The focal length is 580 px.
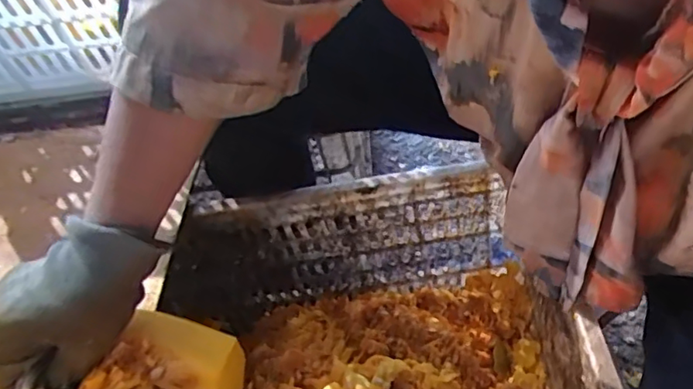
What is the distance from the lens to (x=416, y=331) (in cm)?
66.2

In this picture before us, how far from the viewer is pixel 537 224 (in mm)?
305

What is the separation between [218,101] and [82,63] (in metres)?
0.469

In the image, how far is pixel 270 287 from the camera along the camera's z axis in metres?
0.743

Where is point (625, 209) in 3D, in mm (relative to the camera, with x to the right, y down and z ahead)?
(133, 6, 257)

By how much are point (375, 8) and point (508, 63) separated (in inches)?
6.44

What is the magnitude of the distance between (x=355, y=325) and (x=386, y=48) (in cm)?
36.0

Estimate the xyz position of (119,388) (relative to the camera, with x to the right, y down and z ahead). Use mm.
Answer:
(-153, 136, 422)

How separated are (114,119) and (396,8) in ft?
0.709

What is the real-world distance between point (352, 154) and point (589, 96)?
695mm

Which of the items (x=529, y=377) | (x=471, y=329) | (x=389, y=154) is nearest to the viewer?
(x=529, y=377)

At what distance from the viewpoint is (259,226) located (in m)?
0.661

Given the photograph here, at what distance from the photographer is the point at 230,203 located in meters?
0.646

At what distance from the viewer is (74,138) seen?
76.5cm

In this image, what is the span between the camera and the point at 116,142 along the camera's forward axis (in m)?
0.427

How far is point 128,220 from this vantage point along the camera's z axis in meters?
0.428

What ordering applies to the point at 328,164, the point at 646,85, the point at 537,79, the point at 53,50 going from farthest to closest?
the point at 328,164
the point at 53,50
the point at 537,79
the point at 646,85

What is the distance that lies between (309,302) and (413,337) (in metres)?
0.162

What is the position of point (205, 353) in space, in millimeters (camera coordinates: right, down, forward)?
(-99, 118, 437)

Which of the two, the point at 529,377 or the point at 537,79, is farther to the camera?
the point at 529,377

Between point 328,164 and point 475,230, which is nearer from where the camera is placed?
point 475,230

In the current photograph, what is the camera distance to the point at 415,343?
0.651 metres

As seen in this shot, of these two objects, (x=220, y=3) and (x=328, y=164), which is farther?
(x=328, y=164)
